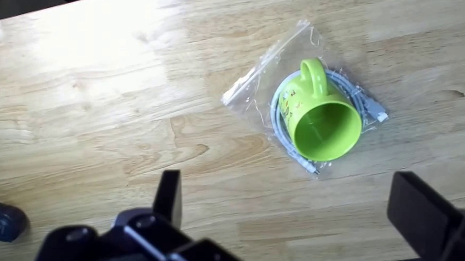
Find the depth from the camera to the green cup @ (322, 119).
About 55.7 centimeters
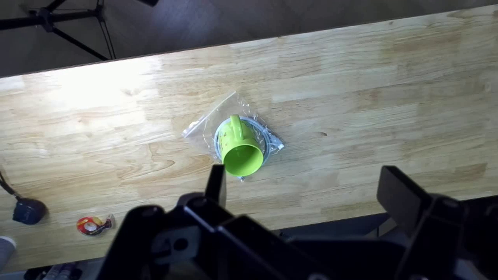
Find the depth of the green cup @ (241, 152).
About 65.8 centimeters
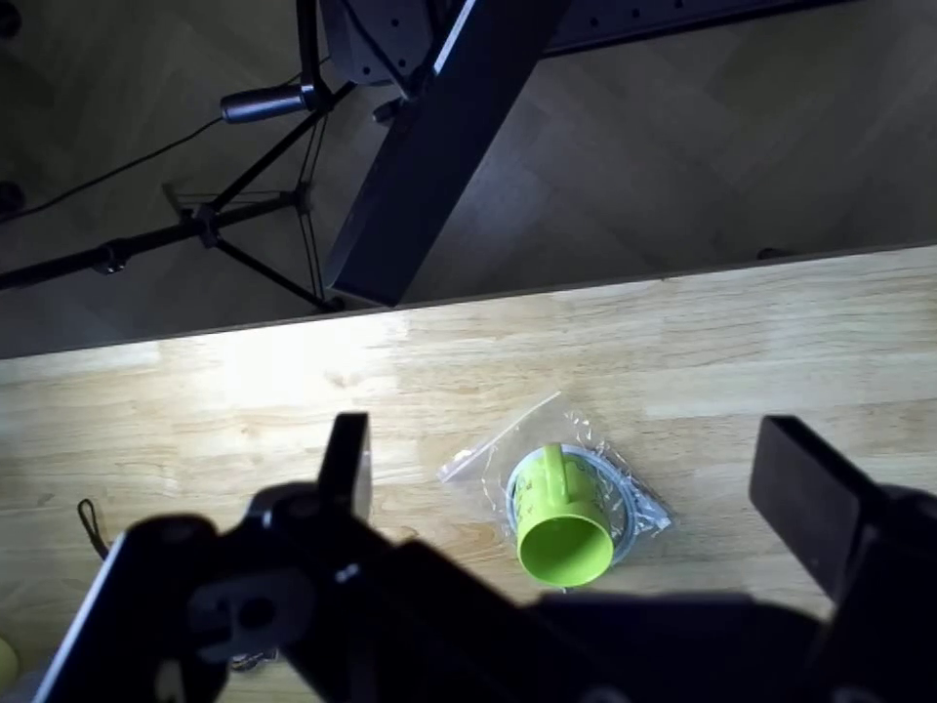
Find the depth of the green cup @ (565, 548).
About 69.6 centimeters
